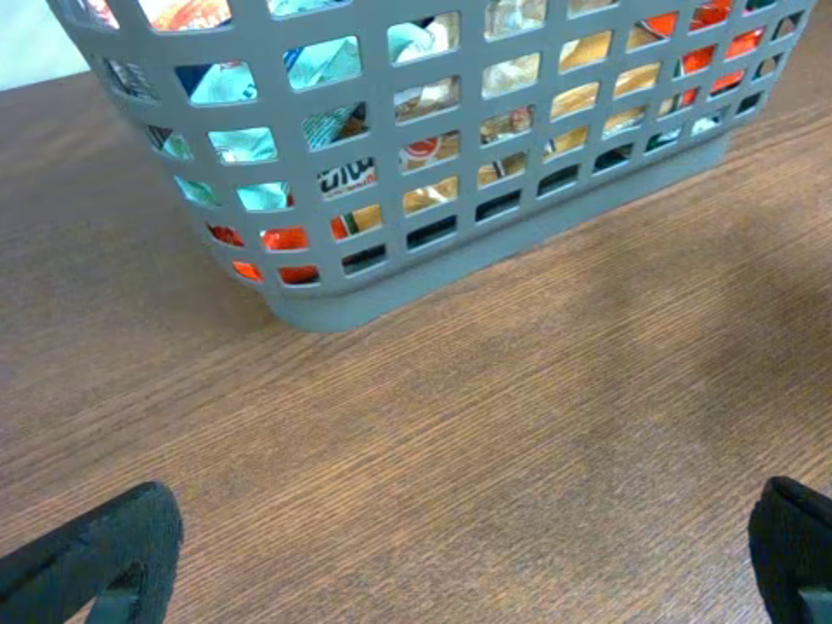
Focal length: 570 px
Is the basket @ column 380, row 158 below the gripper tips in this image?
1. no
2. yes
1. no
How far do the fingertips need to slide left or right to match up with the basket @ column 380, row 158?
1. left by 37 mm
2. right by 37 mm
1. left by 37 mm
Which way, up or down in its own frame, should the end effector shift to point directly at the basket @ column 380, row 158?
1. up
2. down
1. up
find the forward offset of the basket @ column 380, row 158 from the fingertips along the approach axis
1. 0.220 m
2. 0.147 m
2. 0.147 m
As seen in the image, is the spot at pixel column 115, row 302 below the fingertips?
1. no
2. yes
1. no
